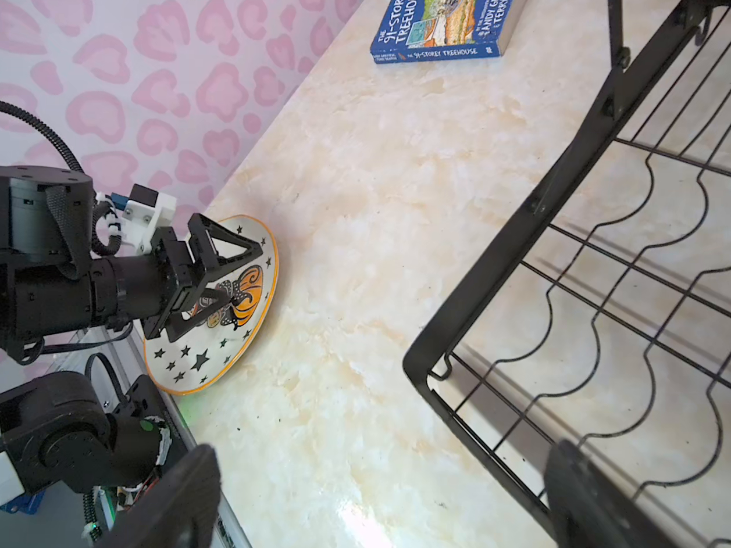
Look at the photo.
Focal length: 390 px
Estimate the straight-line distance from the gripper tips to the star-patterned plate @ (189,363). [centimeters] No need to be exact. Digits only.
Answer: 44
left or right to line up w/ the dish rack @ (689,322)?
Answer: right
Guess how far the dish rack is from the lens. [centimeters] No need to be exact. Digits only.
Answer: 27
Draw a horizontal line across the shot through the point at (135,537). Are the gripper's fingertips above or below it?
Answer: above
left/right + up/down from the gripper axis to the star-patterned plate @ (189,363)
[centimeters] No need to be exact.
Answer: 22 to the left and 24 down
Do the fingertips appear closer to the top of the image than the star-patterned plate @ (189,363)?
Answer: no
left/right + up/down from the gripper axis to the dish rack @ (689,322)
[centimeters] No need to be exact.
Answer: 22 to the right and 8 down
